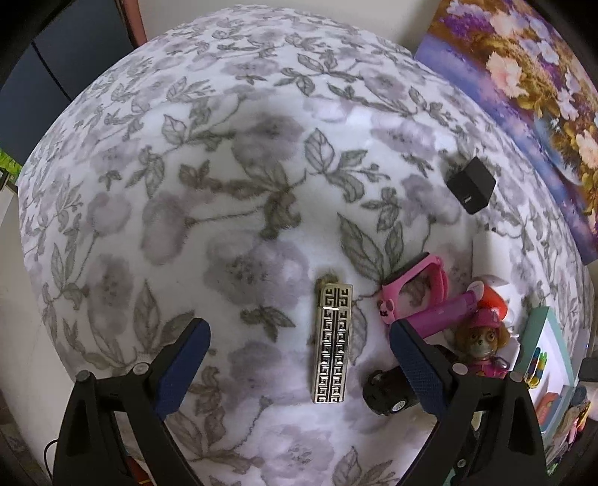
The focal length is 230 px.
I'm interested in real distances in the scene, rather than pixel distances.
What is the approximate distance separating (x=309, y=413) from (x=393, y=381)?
62 millimetres

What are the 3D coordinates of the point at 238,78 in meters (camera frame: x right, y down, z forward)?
(-0.070, -0.209, 0.203)

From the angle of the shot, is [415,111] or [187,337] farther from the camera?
[415,111]

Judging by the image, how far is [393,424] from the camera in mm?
135

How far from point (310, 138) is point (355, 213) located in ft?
0.261

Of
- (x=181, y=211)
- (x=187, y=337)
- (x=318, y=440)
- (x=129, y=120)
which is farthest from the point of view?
(x=129, y=120)

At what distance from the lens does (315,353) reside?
14.5cm

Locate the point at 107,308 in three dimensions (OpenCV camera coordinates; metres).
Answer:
(-0.160, 0.044, 0.140)

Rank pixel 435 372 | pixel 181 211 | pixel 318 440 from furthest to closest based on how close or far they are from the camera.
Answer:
pixel 181 211
pixel 318 440
pixel 435 372

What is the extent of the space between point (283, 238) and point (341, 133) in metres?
0.116

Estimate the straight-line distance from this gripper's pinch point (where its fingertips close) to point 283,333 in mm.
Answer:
26

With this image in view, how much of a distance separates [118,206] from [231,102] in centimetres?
14.9

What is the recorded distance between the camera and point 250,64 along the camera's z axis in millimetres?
212

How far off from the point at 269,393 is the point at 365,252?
0.402 feet

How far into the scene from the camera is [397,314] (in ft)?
0.465

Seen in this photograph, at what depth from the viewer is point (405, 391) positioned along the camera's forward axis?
116mm

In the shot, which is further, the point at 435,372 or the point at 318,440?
the point at 318,440

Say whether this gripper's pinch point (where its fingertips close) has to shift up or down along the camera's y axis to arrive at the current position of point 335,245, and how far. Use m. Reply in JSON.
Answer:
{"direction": "up", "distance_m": 0.043}

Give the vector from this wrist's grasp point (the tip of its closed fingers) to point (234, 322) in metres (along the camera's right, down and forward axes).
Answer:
(-0.043, 0.010, 0.017)

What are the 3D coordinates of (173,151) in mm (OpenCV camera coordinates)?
(-116, -98, 174)

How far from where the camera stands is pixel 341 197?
0.173 meters

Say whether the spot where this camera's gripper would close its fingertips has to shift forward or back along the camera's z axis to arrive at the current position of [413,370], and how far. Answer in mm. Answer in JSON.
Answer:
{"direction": "back", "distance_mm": 49}

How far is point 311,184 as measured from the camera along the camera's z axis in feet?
0.569

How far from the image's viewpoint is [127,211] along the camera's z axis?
15.9 cm

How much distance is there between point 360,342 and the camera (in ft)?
0.491

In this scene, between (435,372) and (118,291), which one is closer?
(435,372)

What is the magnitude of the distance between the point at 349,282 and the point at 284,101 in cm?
18.0
